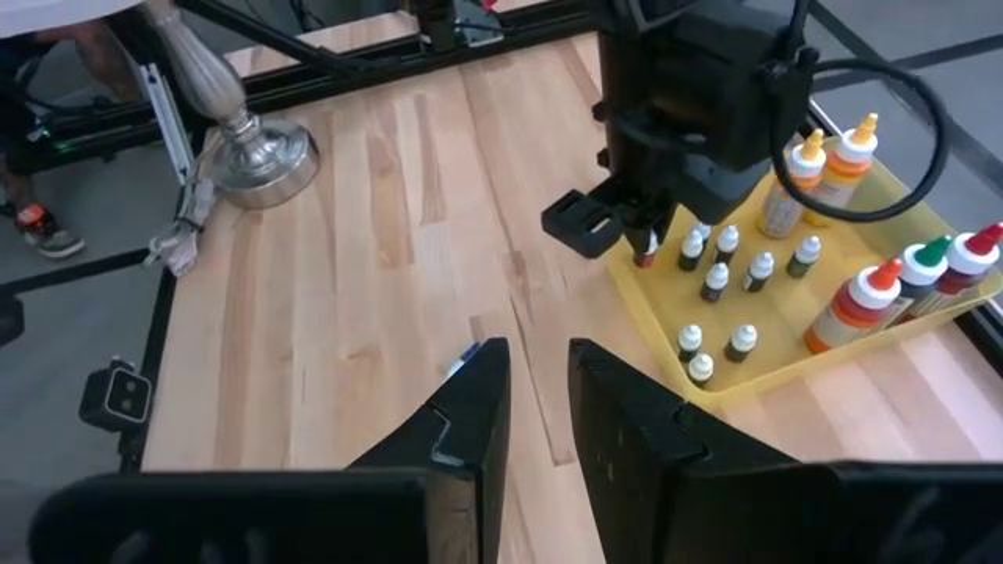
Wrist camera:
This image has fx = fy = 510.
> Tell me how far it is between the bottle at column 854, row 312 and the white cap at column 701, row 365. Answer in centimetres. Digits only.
11.4
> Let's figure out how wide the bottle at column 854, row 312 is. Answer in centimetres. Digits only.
3.4
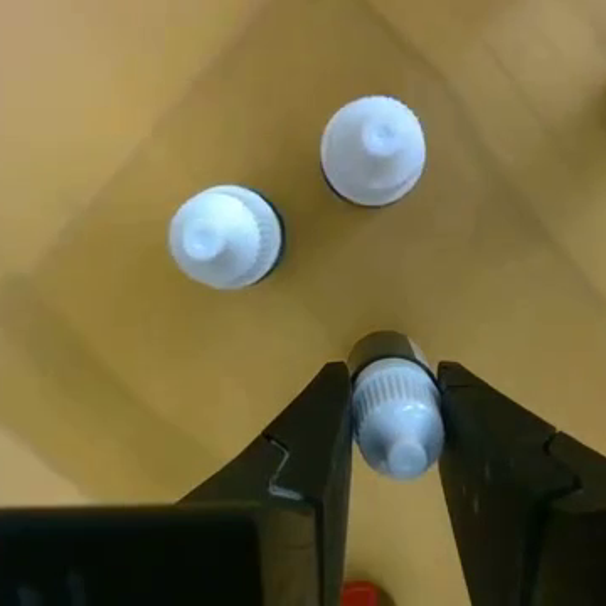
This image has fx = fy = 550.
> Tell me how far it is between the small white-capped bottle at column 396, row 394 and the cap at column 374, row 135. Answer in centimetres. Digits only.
4.1
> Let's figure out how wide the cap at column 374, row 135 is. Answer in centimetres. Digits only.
1.7
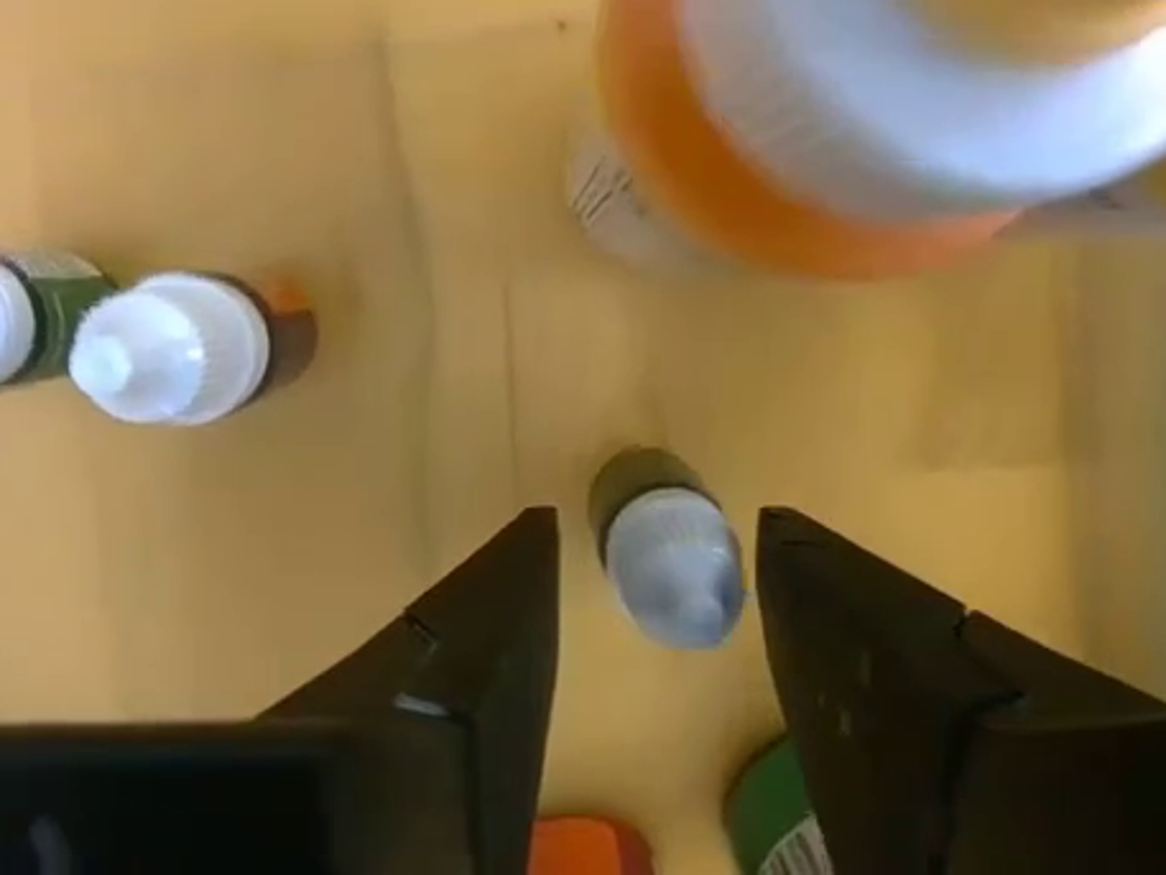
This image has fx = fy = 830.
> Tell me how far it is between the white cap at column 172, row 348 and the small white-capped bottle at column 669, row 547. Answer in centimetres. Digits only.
5.9
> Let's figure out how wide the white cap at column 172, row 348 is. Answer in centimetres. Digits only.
2.1
